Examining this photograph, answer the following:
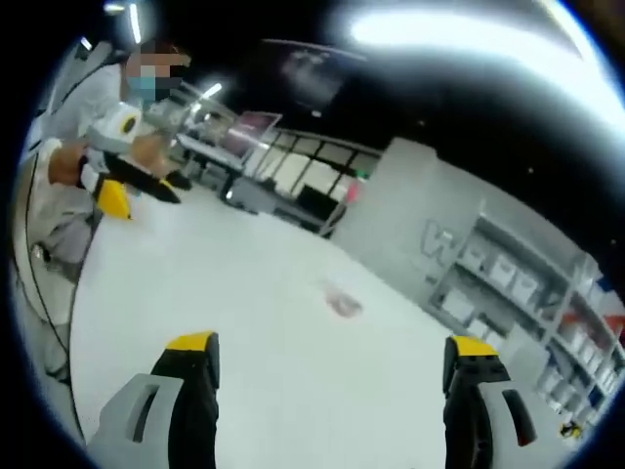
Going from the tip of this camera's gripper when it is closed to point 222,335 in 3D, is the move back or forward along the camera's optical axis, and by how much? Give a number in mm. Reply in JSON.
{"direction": "forward", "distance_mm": 43}

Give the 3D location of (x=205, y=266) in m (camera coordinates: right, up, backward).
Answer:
(-0.170, -0.034, -0.258)

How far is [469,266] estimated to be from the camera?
1.729 metres

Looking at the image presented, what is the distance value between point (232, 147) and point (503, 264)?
7.648ft

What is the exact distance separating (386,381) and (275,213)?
238.9cm

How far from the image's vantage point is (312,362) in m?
0.215

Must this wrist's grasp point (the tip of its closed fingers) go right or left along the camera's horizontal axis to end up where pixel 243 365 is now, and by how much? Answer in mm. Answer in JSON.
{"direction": "left", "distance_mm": 85}

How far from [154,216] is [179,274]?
152mm

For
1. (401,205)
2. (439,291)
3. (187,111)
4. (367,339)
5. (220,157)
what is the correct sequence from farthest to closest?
1. (187,111)
2. (401,205)
3. (439,291)
4. (220,157)
5. (367,339)

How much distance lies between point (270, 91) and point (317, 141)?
4532 mm

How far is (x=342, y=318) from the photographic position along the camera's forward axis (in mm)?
383

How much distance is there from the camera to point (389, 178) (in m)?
2.912

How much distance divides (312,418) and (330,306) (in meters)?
0.273

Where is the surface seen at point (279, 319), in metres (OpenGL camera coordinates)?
(-0.061, -0.104, -0.259)

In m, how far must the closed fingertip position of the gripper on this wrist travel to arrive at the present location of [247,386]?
0.100

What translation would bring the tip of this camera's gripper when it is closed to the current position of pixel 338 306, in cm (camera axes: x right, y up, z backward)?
(1.5, -7.5, -28.1)

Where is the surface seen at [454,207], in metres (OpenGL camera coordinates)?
(1.769, 0.476, -2.427)

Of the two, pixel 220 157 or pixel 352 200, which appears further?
pixel 352 200

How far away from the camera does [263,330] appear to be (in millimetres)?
218

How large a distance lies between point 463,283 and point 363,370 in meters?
2.592

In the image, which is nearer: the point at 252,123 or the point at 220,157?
the point at 220,157

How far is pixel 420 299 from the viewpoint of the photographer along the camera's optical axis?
2.434 metres

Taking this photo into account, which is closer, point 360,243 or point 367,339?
point 367,339

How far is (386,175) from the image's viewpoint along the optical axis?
2943 mm

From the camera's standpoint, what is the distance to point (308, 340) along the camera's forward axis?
25.2 centimetres

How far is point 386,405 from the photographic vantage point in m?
0.190

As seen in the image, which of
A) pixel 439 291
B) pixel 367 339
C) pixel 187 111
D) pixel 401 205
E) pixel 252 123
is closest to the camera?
pixel 367 339
